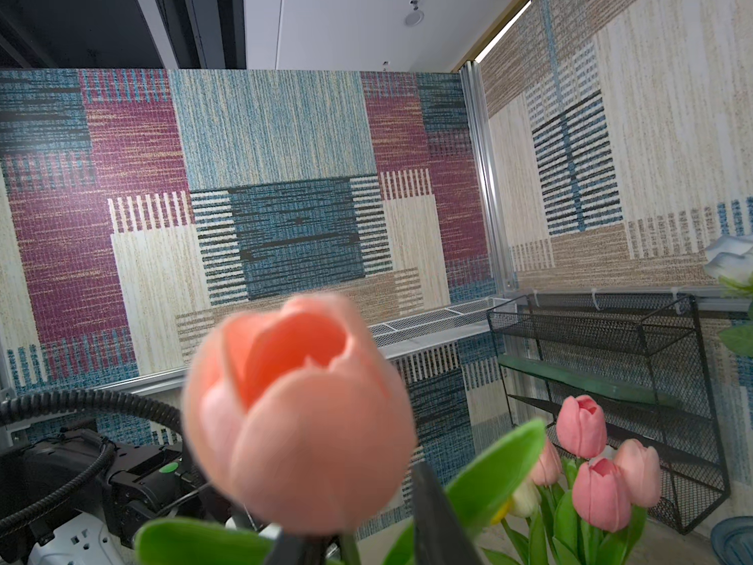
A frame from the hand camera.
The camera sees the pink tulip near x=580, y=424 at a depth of 274 millimetres.
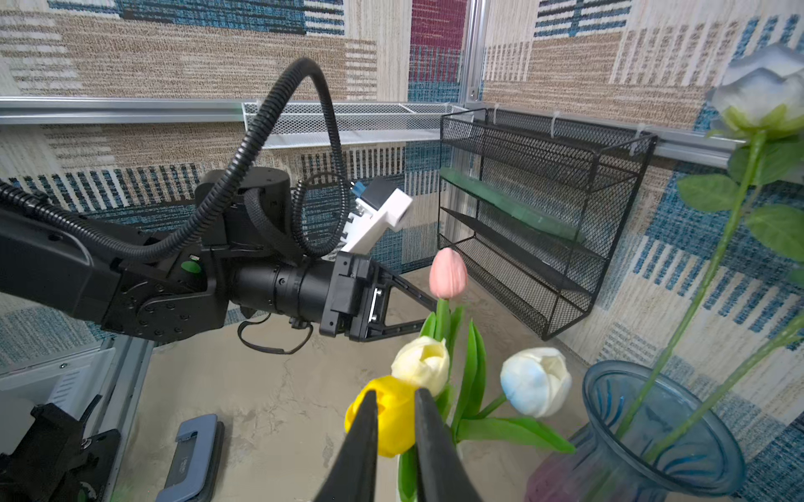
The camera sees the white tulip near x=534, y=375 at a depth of 160 millimetres.
